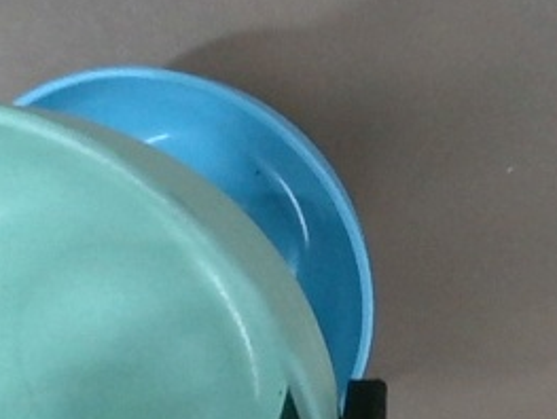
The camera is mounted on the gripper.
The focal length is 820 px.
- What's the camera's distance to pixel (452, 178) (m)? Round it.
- Maybe 0.27 metres.
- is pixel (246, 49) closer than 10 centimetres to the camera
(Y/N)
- N
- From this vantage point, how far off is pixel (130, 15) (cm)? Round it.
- Close to 28 centimetres.
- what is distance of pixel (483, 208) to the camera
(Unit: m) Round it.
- It's 0.27 metres away.
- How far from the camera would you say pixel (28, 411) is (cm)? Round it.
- It's 20 centimetres away.
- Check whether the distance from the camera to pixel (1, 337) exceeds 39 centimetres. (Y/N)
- N
